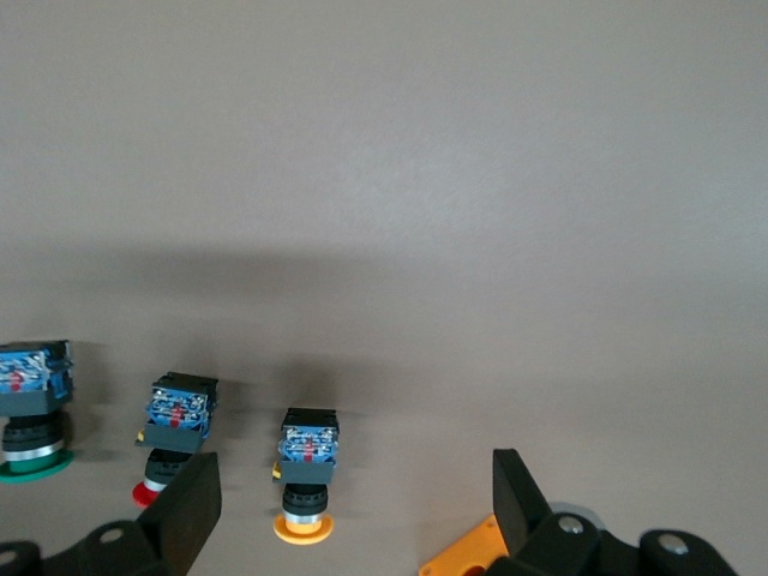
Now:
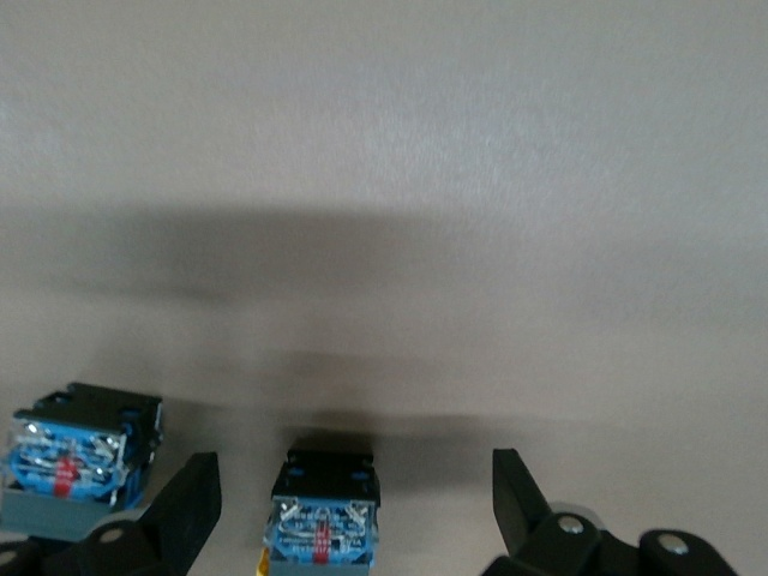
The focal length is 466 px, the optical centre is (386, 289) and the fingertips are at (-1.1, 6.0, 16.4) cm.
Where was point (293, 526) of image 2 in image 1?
[293, 441]
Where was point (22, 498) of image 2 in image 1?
[155, 428]
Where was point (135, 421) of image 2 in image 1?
[208, 391]
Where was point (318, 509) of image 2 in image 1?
[306, 432]
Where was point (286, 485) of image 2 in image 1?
[289, 421]
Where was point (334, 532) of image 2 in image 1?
[315, 444]
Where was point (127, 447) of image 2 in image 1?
[207, 401]
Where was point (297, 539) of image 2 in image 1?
[295, 448]
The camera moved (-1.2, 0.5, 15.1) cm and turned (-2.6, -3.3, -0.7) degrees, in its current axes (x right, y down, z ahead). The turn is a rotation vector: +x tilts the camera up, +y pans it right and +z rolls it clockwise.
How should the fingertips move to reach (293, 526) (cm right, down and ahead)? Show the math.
Same point in image 1: (293, 441)
Lens distortion: small
Without the rotation = (293, 441) rotated by (2.6, 3.3, 0.7) degrees = (320, 416)
Parallax in y = 416 - 526 = -110 px
Pixels from centre = 416 - 289 = 127 px
Depth = (focal length · move down - pixels from centre · move ahead) / parallax = (466 · 0.5 - 127 · 15.1) / (-110) = (233 - 1917.7) / (-110) = -1684.7 / (-110) = 15.3 cm
Right of the camera = (x - centre x) · depth / focal length = (293 - 386) · 15.3 / 466 = -3.1 cm
Down from the camera = (y - centre y) · depth / focal length = (526 - 289) · 15.3 / 466 = 7.8 cm
From the fingertips = (right, down, depth) - fingertips = (-3.1, 7.8, 15.3) - (-1.1, 6.0, 16.4) = (-2.0, 1.8, -1.1) cm
Between the fingers? maybe
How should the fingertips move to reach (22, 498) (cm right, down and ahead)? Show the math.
Same point in image 1: (155, 428)
Lens distortion: small
Without the rotation = (155, 428) rotated by (2.6, 3.3, 0.7) degrees = (189, 399)
Parallax in x = 189 - 22 = 167 px
Pixels from centre = 189 - 386 = -197 px
Depth = (focal length · move right - pixels from centre · move ahead) / parallax = (466 · (-1.2) - (-197) · 15.1) / 167 = (-559.2 - (-2974.7)) / 167 = 2415.5 / 167 = 14.5 cm
Right of the camera ≈ -11.5 cm
Down from the camera ≈ 6.5 cm
From the fingertips = (right, down, depth) - fingertips = (-11.5, 6.5, 14.5) - (-1.1, 6.0, 16.4) = (-10.4, 0.5, -1.9) cm
Between the fingers? no
